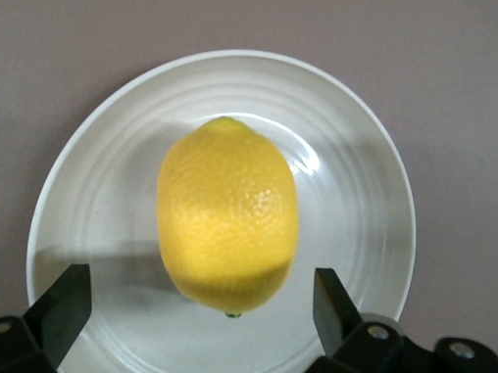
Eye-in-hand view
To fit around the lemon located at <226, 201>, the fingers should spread 5.5 centimetres.
